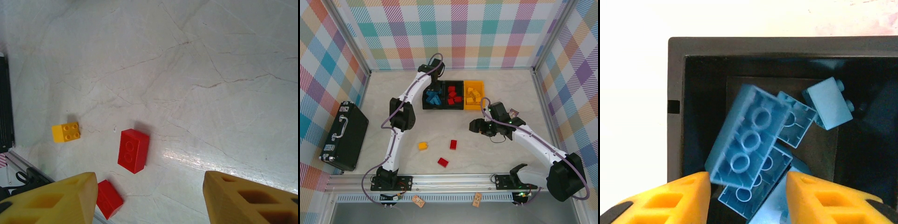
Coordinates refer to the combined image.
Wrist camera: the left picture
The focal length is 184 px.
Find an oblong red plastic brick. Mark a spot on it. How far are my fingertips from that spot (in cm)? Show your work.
Where the fingertips would meet: at (149, 181), depth ≈ 9.3 cm
Oblong red plastic brick: at (133, 151), depth ≈ 22.9 cm
Ahead = object depth − fingertip depth = 22.9 − 9.3 = 13.6 cm
Right of the fingertips ≈ -1.8 cm
Down from the fingertips ≈ 1.3 cm
Total distance = √(ahead² + right² + down²) = √(13.6² + (-1.8)² + 1.3²) = 13.8 cm
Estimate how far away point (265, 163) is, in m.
0.161
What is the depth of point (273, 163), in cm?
15.7
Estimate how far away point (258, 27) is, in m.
0.153
